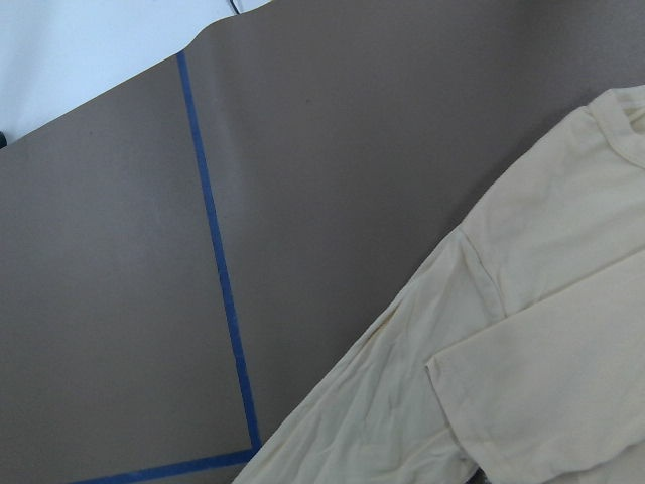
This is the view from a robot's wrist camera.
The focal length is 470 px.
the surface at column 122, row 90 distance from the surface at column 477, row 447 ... 485 millimeters
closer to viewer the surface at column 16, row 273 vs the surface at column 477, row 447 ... the surface at column 477, row 447
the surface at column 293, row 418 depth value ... 379 millimeters
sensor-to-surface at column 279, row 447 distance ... 379 millimeters
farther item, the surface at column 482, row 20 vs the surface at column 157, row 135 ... the surface at column 157, row 135
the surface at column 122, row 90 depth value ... 508 millimeters
